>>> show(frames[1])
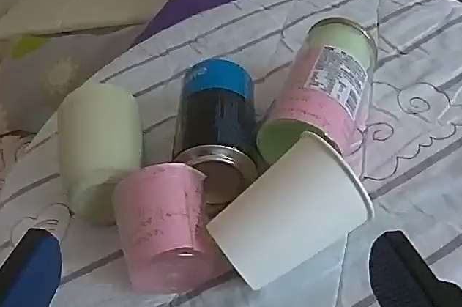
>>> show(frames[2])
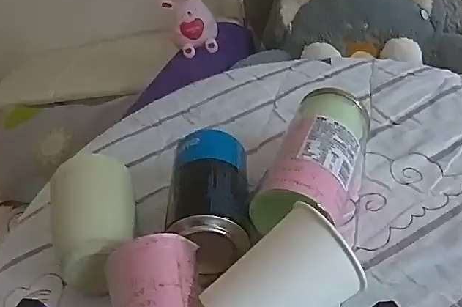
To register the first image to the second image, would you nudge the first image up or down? Down
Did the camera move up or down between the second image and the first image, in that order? Down
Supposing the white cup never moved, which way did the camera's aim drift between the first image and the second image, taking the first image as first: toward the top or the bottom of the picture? The top
